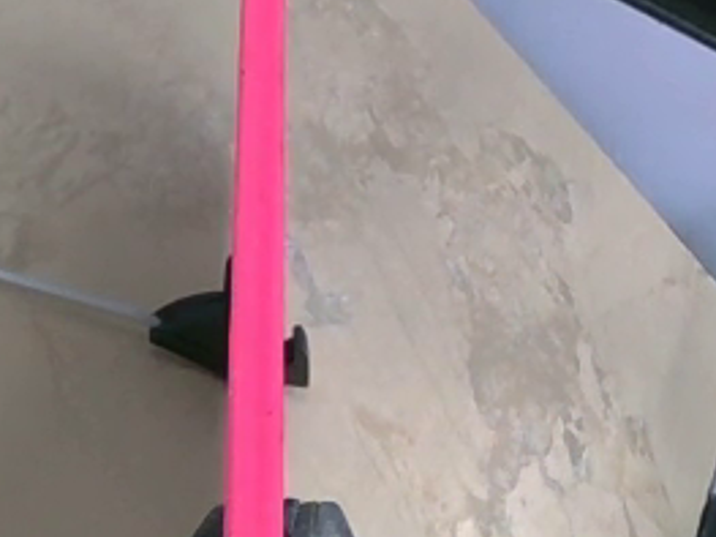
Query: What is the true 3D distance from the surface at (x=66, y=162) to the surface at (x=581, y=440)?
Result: 31.4 cm
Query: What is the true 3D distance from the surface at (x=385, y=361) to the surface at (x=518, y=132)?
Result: 26.8 cm
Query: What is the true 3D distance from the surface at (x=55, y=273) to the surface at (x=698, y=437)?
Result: 43.0 cm
